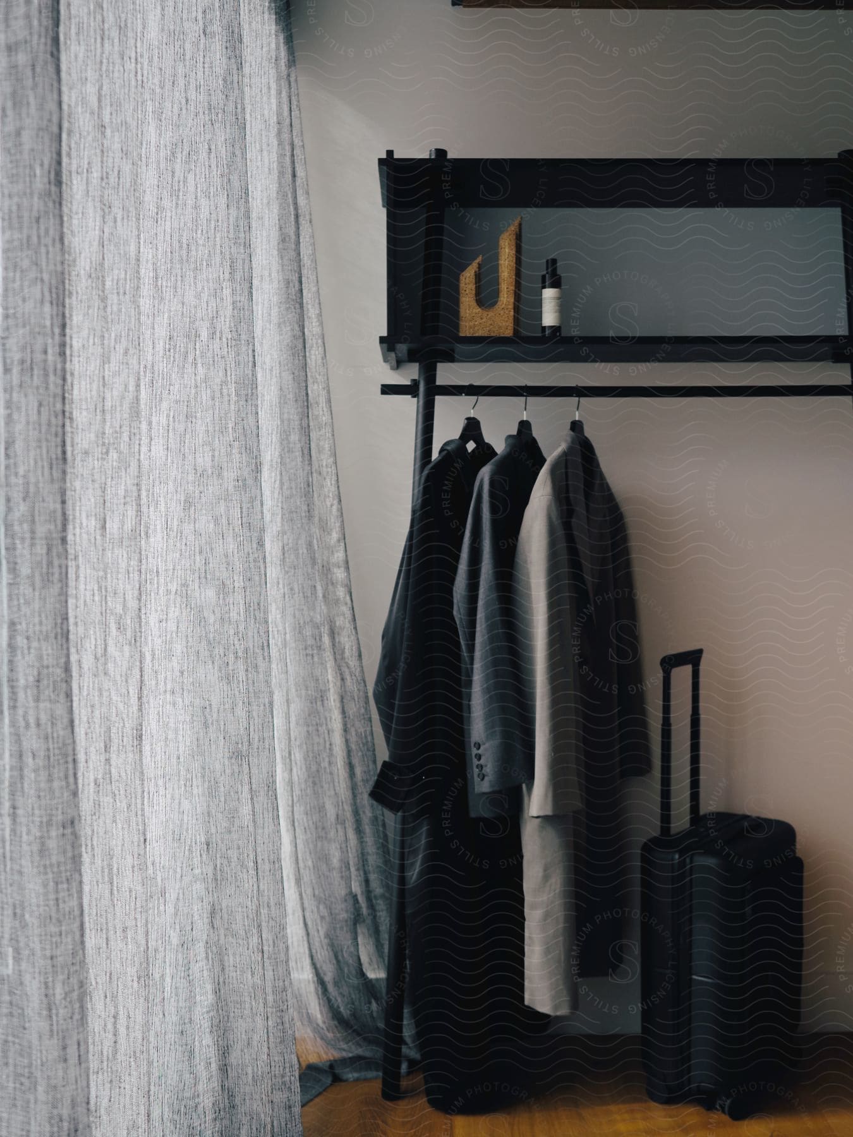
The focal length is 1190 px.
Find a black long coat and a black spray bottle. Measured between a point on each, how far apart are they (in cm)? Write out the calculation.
Black long coat: pixel (443, 825), depth: about 242.3 cm
Black spray bottle: pixel (551, 298), depth: about 263.6 cm
Difference across the image: about 114.7 cm
Depth difference = 263.6 - 242.3 = 21.3 cm
Straight-line distance = sqrt(difference across the image^2 + depth difference^2) = sqrt(114.7^2 + 21.3^2) = 116.7 cm
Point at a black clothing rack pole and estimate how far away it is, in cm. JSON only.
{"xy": [423, 457], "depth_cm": 254.1}
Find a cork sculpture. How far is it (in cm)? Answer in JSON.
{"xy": [505, 290], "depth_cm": 260.7}
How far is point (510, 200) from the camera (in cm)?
273.1
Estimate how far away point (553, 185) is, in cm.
266.7
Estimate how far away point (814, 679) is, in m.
2.799
